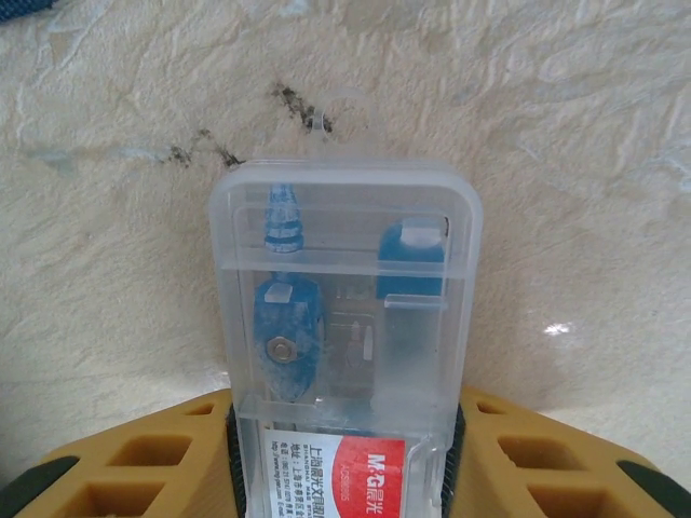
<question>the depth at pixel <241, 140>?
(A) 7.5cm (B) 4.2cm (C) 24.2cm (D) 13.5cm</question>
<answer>A</answer>
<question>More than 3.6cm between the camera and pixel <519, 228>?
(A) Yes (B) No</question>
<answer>A</answer>
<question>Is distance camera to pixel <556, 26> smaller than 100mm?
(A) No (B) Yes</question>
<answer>B</answer>
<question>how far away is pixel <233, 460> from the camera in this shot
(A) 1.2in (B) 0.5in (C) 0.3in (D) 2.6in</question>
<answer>D</answer>
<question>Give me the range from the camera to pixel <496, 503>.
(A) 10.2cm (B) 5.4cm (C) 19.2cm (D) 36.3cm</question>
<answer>B</answer>
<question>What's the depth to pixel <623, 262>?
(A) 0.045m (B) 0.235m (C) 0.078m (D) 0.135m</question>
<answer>C</answer>
